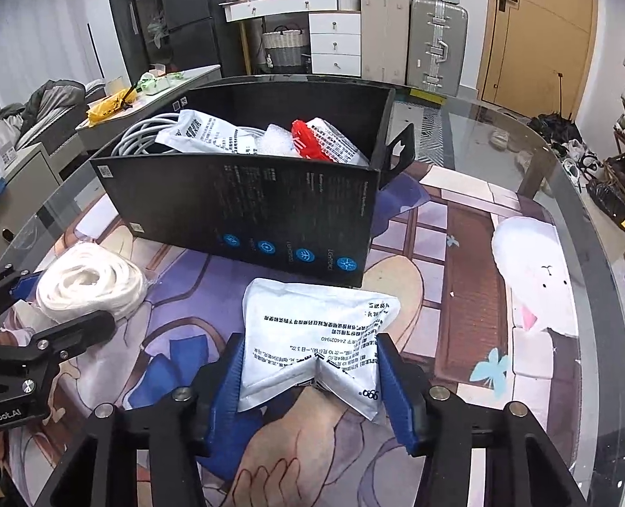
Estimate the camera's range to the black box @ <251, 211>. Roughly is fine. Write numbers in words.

Thirteen centimetres

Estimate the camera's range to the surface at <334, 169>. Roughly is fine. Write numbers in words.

Ten centimetres

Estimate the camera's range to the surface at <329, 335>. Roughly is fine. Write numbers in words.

Twelve centimetres

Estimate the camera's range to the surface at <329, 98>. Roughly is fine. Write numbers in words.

Eighteen centimetres

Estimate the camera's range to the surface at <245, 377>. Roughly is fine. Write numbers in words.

Ten centimetres

